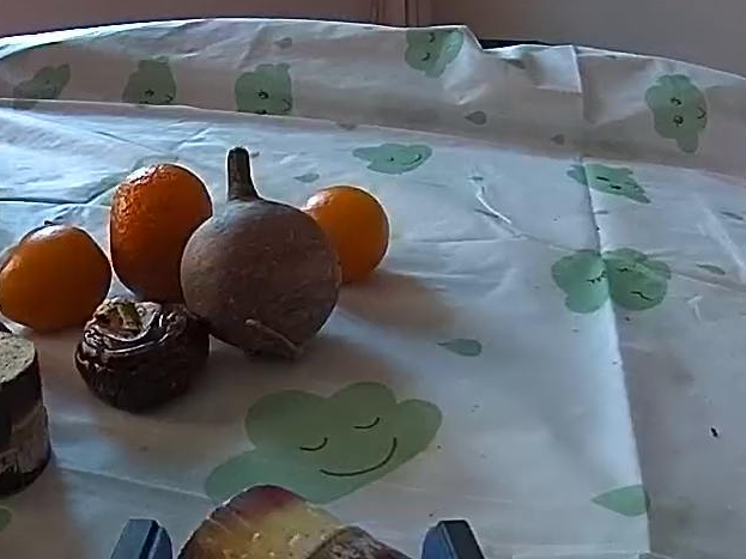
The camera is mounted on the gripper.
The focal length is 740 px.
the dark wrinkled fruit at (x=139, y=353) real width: 3.6 centimeters
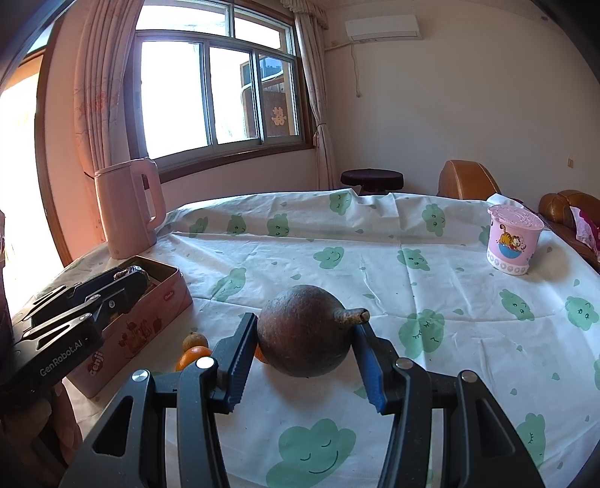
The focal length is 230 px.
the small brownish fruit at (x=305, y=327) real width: 4.5 centimeters
